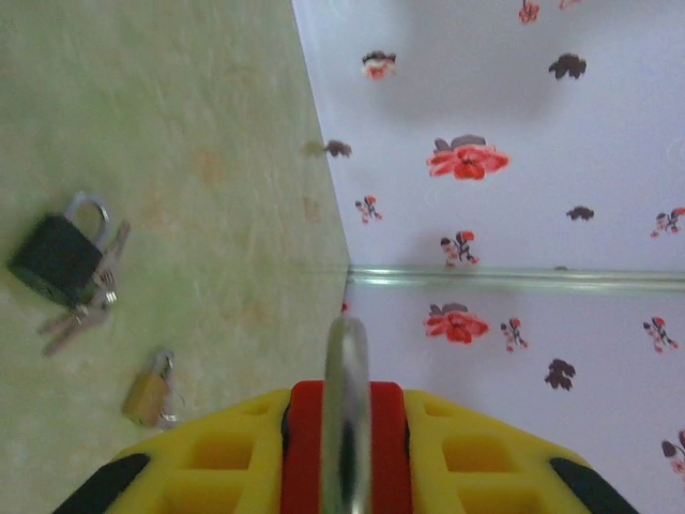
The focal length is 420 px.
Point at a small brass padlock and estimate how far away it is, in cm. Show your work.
Pixel: (150, 392)
Opposite edges: (137, 422), (172, 352)
Size in the image = √((172 - 137)² + (422 - 352)²) = 78 px
True size ≈ 4.6 cm
Depth = focal length · true size / size in the image = 420 · 4.6 / 78 = 24.8 cm
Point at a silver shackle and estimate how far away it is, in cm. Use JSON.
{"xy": [346, 363], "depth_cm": 6.2}
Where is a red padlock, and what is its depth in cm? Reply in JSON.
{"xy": [305, 456], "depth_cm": 6.6}
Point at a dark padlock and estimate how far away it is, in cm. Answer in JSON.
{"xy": [56, 255], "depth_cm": 17.2}
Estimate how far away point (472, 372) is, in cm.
74.7
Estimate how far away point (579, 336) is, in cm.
75.5
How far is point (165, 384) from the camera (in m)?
0.25
